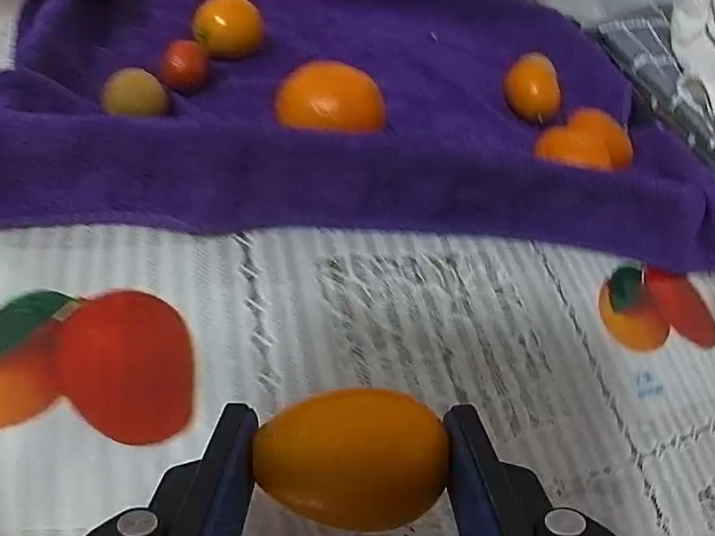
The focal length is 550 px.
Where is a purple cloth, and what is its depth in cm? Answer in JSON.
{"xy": [24, 150], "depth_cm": 15.1}
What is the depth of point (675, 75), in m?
0.371
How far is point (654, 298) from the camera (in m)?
0.232
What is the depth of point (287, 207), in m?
0.191
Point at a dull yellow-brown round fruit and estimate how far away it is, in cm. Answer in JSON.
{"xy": [133, 93], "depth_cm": 19.4}
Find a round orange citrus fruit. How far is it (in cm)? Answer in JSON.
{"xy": [320, 97], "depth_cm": 19.8}
